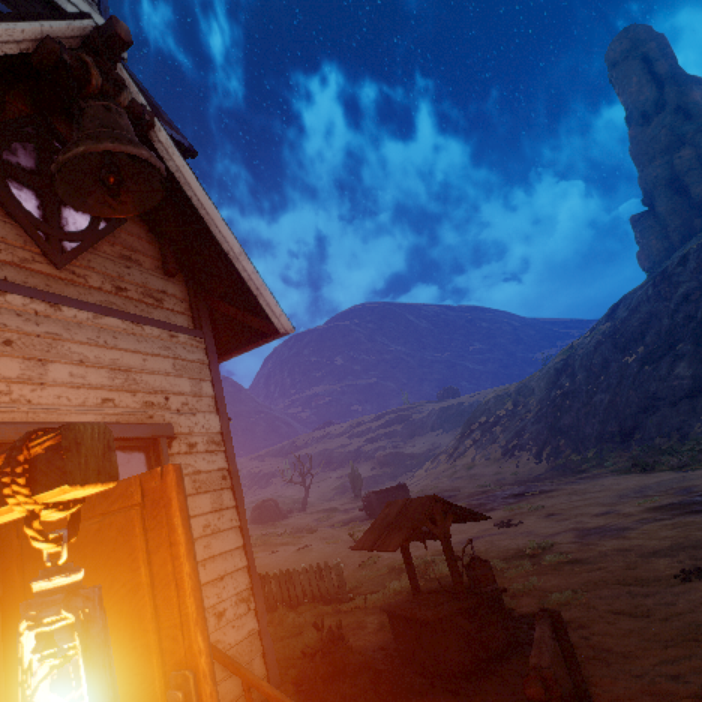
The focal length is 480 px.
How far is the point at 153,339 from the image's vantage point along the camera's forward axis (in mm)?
5089

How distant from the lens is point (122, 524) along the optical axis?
8.59 feet

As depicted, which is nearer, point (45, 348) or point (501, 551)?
point (45, 348)

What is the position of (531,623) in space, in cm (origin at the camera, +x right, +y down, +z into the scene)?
(287, 441, 808)

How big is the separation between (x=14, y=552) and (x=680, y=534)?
1272 cm

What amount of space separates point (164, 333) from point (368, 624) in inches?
310

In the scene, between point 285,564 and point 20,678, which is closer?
point 20,678

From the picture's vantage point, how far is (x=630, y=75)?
56065 mm

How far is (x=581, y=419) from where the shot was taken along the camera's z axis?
124ft

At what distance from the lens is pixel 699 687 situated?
5.23 metres

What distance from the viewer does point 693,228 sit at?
50.1 metres

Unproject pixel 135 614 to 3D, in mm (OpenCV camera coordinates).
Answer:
(-1164, 1410, 2493)

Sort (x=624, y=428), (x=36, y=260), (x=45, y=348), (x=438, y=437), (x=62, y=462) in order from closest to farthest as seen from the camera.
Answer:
(x=62, y=462) → (x=45, y=348) → (x=36, y=260) → (x=624, y=428) → (x=438, y=437)

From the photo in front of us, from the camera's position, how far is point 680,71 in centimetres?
5474

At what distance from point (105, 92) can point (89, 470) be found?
15.3 ft

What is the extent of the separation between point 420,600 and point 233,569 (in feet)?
13.0

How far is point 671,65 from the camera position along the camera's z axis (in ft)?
181

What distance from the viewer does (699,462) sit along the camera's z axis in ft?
72.9

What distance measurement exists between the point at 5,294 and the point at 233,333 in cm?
303

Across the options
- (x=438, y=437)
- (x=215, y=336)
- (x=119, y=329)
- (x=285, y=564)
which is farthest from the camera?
(x=438, y=437)

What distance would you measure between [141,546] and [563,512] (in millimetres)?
18204

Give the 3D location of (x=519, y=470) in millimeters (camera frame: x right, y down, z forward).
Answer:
(12192, 8773, 36579)
